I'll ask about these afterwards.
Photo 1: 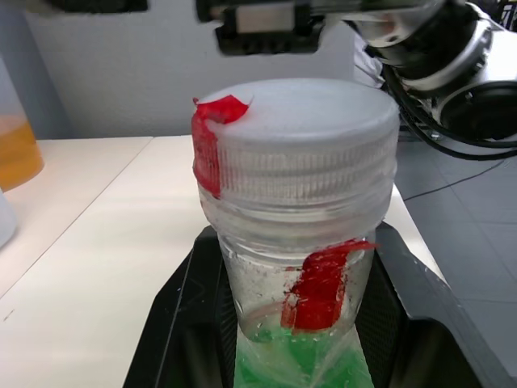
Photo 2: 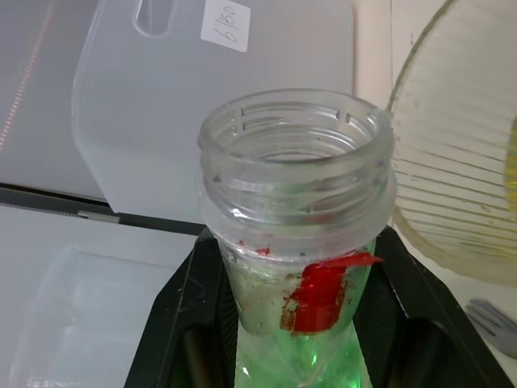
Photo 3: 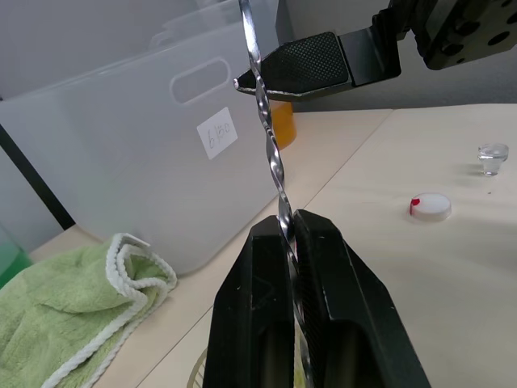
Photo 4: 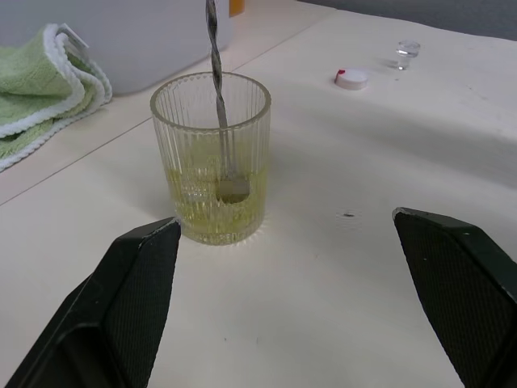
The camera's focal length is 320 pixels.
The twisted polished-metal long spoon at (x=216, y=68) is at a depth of 7.8 inches.
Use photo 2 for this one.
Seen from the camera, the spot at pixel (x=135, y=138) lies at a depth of 9.8 inches.
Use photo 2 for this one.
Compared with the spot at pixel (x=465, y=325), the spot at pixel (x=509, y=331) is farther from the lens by 2.9 inches.
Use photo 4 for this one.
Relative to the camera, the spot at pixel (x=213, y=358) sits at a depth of 6.3 inches.
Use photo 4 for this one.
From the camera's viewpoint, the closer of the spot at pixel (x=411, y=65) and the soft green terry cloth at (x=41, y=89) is the soft green terry cloth at (x=41, y=89).
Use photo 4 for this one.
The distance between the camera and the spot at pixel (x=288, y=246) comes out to 8.4 inches.
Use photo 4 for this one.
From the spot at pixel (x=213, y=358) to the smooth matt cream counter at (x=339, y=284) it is 3.3 inches.
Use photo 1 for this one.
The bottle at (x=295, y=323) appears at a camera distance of 2.5 inches.
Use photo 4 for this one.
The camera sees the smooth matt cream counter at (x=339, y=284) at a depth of 7.6 inches.
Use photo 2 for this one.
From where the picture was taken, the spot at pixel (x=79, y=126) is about 9.4 inches away.
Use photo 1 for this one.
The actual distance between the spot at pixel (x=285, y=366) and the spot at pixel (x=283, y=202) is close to 1.7 inches.
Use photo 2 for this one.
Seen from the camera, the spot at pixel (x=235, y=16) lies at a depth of 11.2 inches.
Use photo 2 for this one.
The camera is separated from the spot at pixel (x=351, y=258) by 2.4 inches.
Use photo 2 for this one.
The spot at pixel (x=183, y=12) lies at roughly 10.5 inches from the camera.
